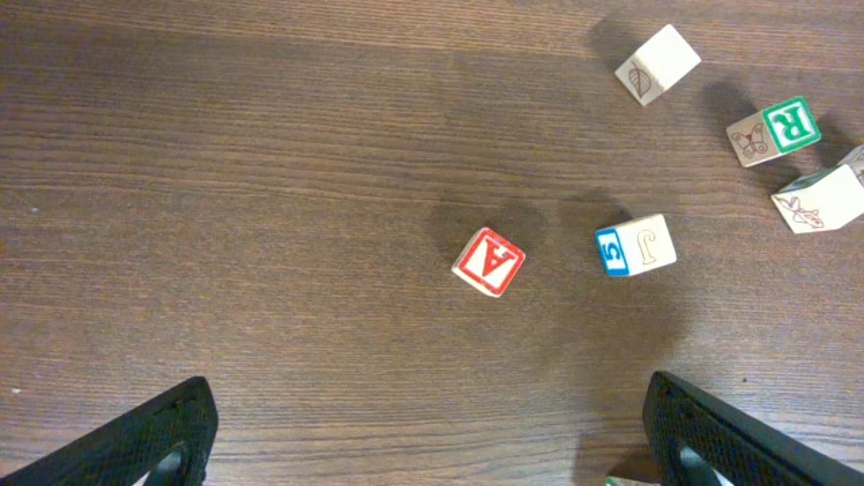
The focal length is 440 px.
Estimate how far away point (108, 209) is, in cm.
27.0
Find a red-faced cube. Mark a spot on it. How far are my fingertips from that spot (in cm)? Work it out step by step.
Where the fingertips would meet: pixel (428, 399), depth ≈ 9.5 cm
Red-faced cube: pixel (490, 261), depth ≈ 25.0 cm
Forward = object depth − fingertip depth = 25.0 − 9.5 = 15.5 cm
Right of the fingertips ≈ 3.4 cm
Down from the fingertips ≈ -2.4 cm
Straight-line distance = √(forward² + right² + down²) = √(15.5² + 3.4² + (-2.4)²) = 16.0 cm
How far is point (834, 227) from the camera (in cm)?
26.5
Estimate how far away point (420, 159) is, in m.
0.285
